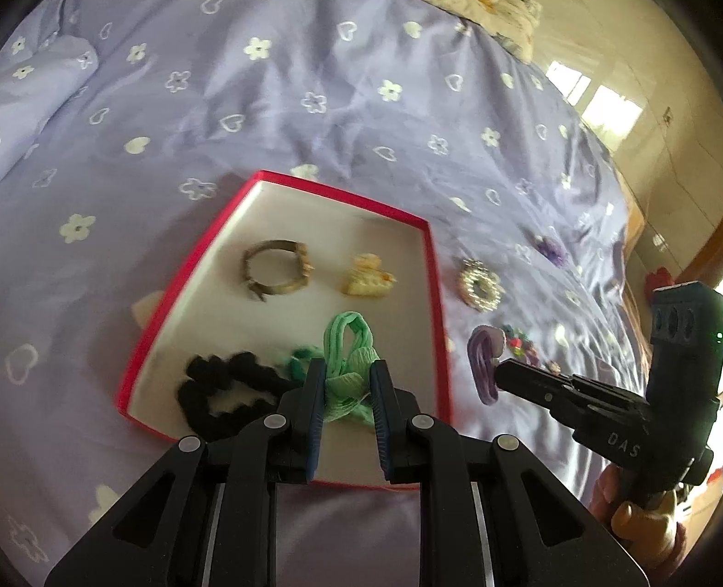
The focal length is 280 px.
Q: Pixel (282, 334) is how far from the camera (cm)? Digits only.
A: 21
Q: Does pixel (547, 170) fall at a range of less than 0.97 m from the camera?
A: yes
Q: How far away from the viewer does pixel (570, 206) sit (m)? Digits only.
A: 0.57
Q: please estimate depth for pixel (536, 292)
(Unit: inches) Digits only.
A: 15
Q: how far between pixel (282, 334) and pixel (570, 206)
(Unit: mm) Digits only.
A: 755
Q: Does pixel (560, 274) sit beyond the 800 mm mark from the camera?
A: no
